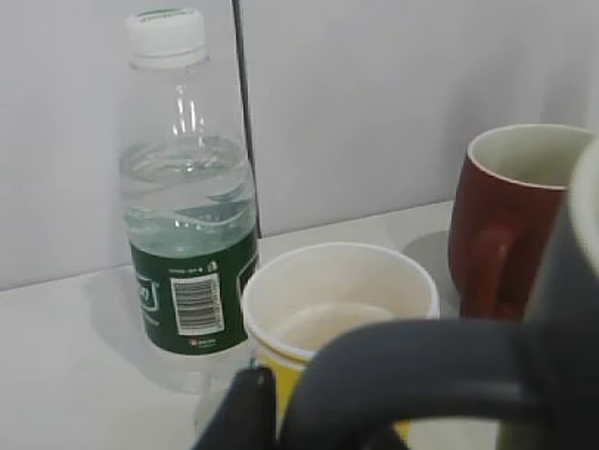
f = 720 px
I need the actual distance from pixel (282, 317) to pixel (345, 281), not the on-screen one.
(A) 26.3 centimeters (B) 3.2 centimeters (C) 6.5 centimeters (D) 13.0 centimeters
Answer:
B
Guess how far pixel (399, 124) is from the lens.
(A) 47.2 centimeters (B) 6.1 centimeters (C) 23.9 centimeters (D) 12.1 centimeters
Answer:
A
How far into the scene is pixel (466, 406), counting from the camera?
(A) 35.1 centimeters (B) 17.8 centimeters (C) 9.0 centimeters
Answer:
C
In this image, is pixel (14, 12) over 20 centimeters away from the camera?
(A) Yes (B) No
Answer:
A
